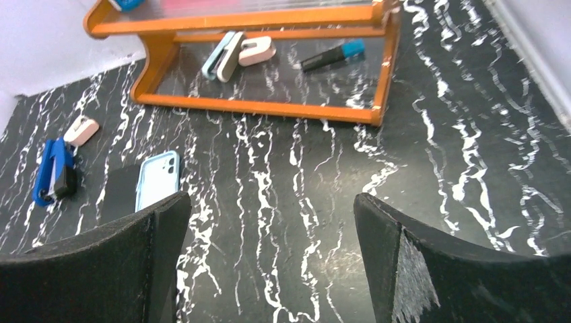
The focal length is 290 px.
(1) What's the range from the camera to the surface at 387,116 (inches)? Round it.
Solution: roughly 17in
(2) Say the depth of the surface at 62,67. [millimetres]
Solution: roughly 736mm
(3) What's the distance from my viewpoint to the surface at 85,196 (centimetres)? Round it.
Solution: roughly 55cm
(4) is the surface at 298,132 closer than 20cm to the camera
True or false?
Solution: false
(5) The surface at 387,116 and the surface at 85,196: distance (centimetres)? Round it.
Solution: roughly 56cm
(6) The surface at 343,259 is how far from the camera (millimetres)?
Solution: roughly 362mm
